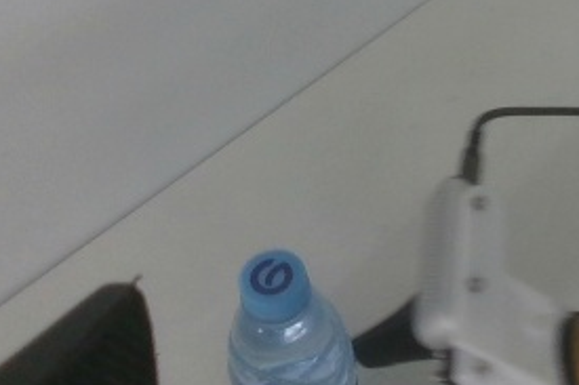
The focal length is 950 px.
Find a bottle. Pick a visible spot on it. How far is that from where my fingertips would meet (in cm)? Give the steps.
Where the fingertips would meet: pixel (452, 334), depth ≈ 11.9 cm
Bottle: pixel (293, 365), depth ≈ 44.6 cm
Forward = object depth - fingertip depth = 44.6 - 11.9 = 32.7 cm
Right of the fingertips ≈ -6.4 cm
Down from the fingertips ≈ 9.3 cm
Total distance = √(forward² + right² + down²) = √(32.7² + (-6.4)² + 9.3²) = 34.6 cm
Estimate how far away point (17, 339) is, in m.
0.62
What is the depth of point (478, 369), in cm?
40.0
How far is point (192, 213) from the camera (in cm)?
67.6
